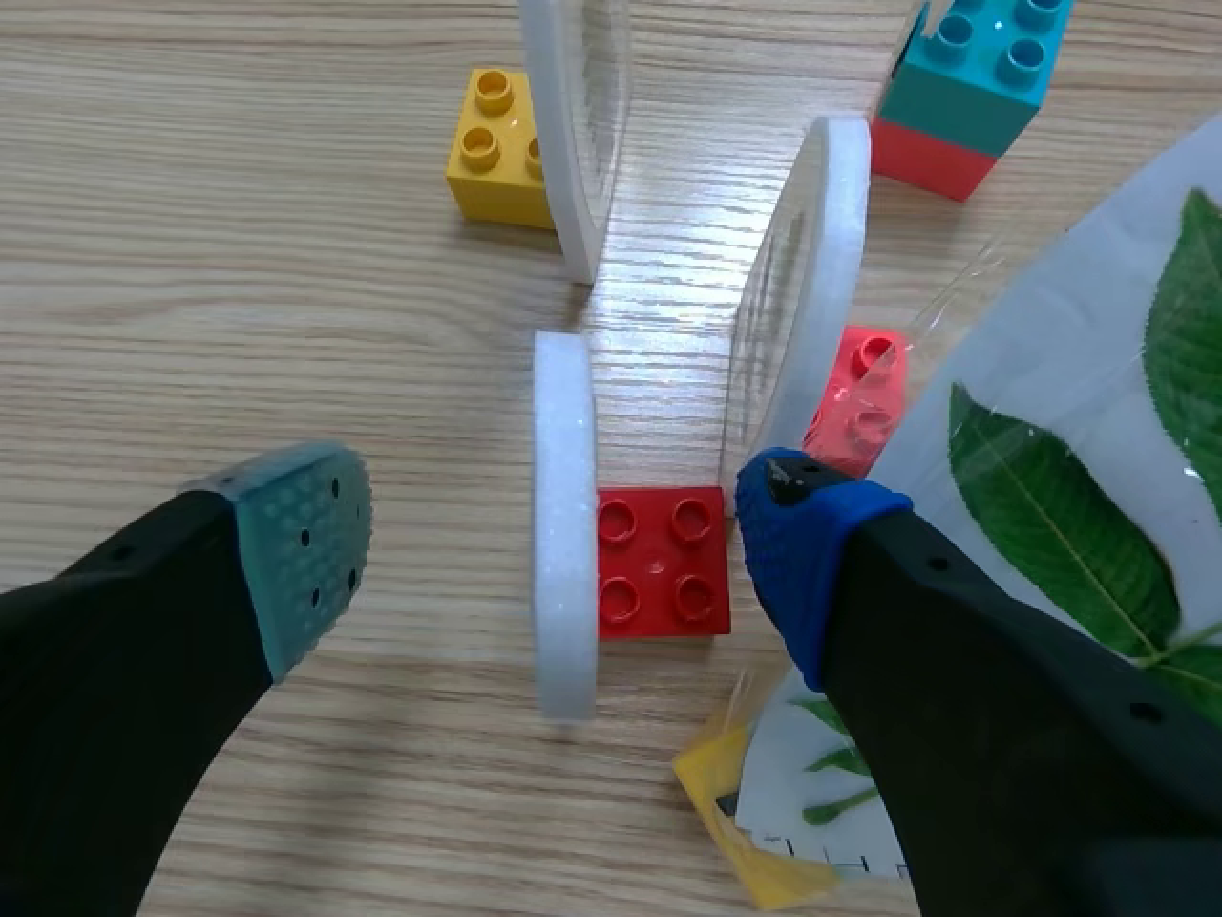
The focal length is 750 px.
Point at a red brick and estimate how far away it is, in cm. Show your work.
Pixel: (663, 558)
Endpoints: (661, 488), (664, 637)
Size in the image = sqrt((664 - 661)^2 + (637 - 488)^2) = 149 px
True size ≈ 3.2 cm
Distance = focal length * true size / size in the image = 750 * 3.2 / 149 = 16.1 cm
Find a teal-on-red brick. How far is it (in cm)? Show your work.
Pixel: (972, 86)
Endpoints: (895, 59), (1039, 110)
Size in the image = sqrt((1039 - 895)^2 + (110 - 59)^2) = 153 px
True size ≈ 3.4 cm
Distance = focal length * true size / size in the image = 750 * 3.4 / 153 = 16.7 cm
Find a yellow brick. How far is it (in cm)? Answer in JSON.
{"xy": [493, 146], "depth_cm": 17.9}
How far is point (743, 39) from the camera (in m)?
0.214
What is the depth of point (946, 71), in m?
0.168
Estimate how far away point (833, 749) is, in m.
0.128
